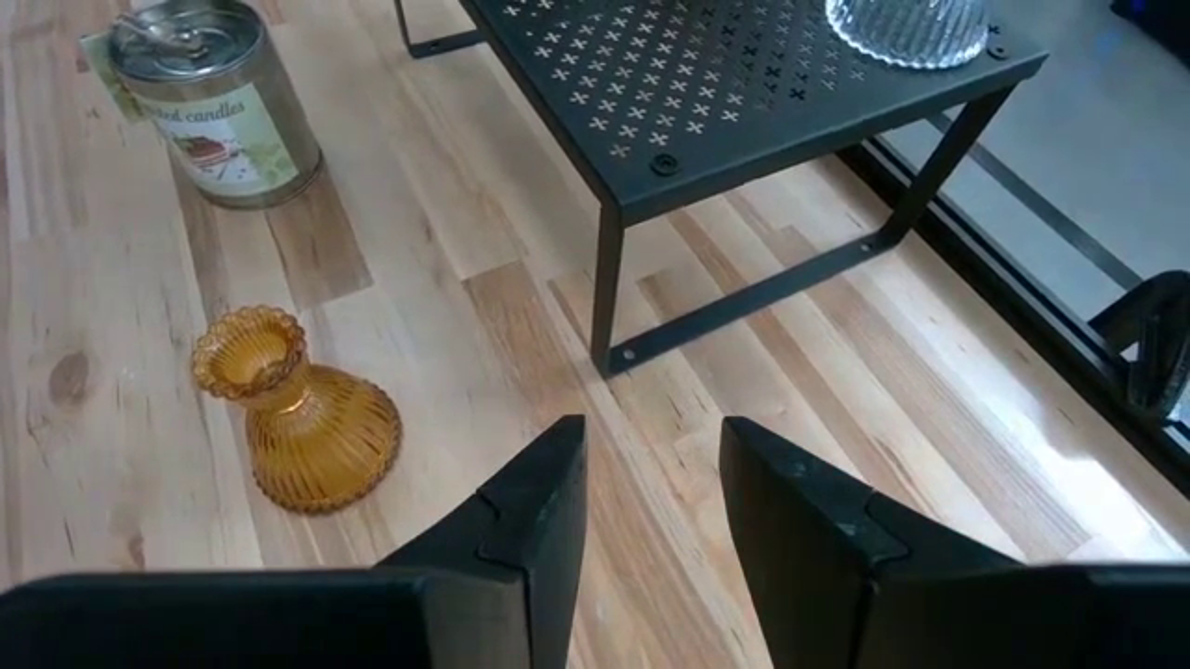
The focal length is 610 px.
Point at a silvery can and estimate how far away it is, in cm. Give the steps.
Position in the image: (196, 64)
Endpoints: (159, 128), (284, 72)
Size in pixels = √((284 - 159)² + (128 - 72)²) = 137 px
Physical size ≈ 7.0 cm
Distance from the camera = focal length · physical size / size in pixels = 610 · 7.0 / 137 = 31.2 cm
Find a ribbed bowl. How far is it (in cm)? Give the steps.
Position in the image: (915, 34)
Endpoints: (839, 34), (986, 34)
Size in pixels = 986 - 839 = 147 px
Physical size ≈ 6.3 cm
Distance from the camera = focal length · physical size / size in pixels = 610 · 6.3 / 147 = 26.1 cm
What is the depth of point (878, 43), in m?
0.249
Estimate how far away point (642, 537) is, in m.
0.273
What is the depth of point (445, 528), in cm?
6.5
